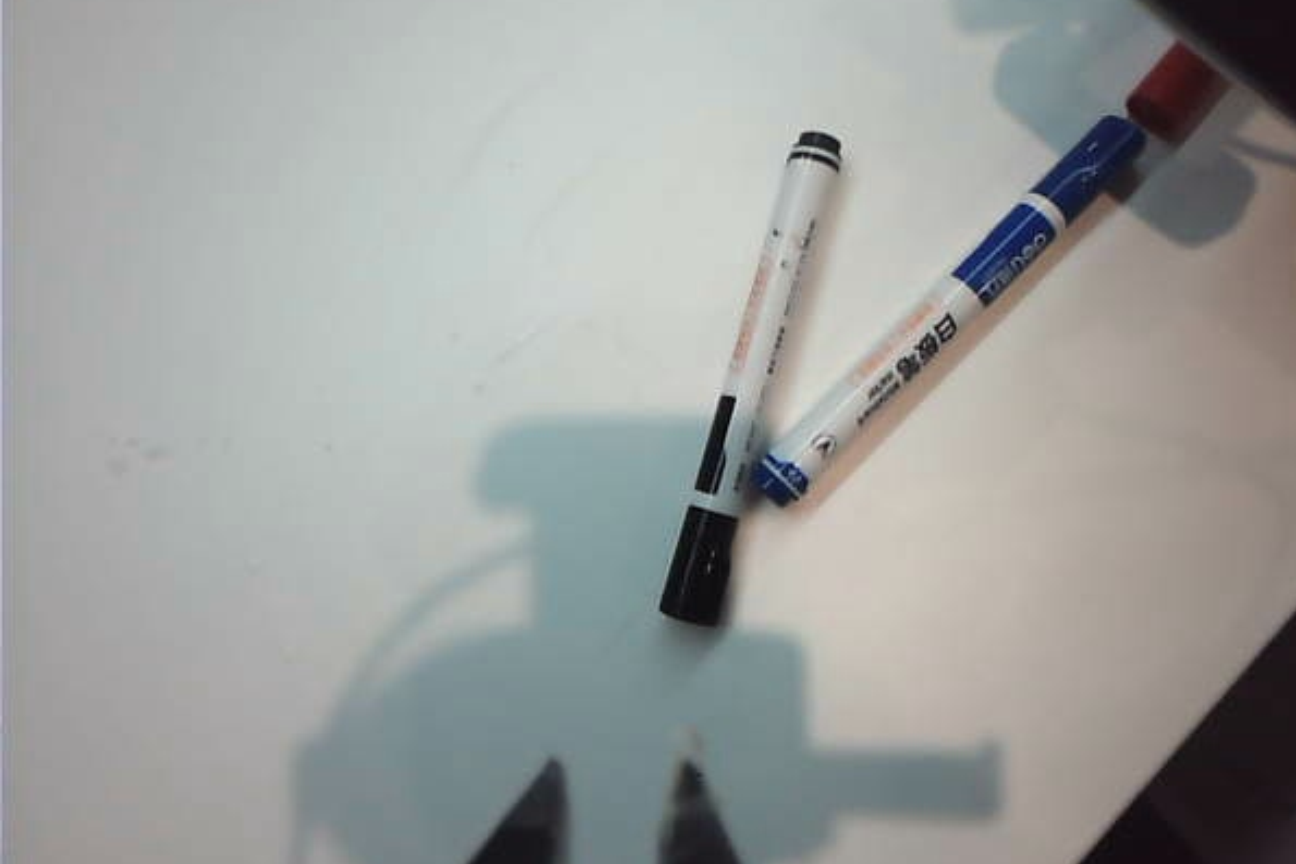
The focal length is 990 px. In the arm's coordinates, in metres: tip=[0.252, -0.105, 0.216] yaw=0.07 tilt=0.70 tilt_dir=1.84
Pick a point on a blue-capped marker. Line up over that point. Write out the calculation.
Blue-capped marker: at (1111, 146)
Where the gripper would land: (790, 655)
Offset right in the picture: about 0.089 m
Offset up in the picture: about 0.142 m
Picture right, in the arm's axes = (cos(yaw), sin(yaw)) = (cos(0.07), sin(0.07)) = (0.998, 0.070)
Picture up, in the arm's axes = (-sin(yaw), cos(yaw)) = (-0.070, 0.998)
Move = offset right * picture right + offset up * picture up = 0.089 * (0.998, 0.070) + 0.142 * (-0.070, 0.998) = (0.079, 0.148) m
Target = tip + move = (0.252, -0.105) + (0.079, 0.148) = (0.331, 0.043) m
Length of the move = sqrt(0.079^2 + 0.148^2) = 0.168 m
Lined up before moving (within 0.02 m)? 0.168 >= 0.02, so no
